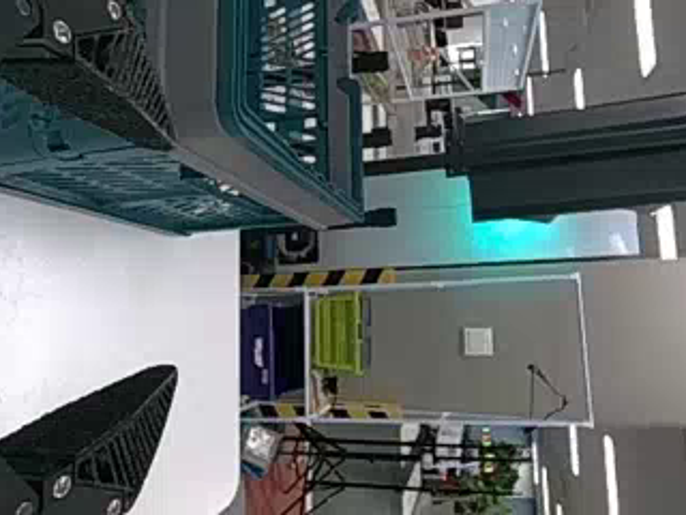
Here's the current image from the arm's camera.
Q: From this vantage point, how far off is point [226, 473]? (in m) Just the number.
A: 0.685
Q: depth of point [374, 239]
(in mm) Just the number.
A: 2340
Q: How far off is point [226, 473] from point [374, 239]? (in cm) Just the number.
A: 173.5
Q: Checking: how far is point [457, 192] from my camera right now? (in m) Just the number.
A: 2.240
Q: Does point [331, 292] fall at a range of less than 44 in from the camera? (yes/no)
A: no
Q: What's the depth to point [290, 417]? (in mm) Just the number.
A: 2134
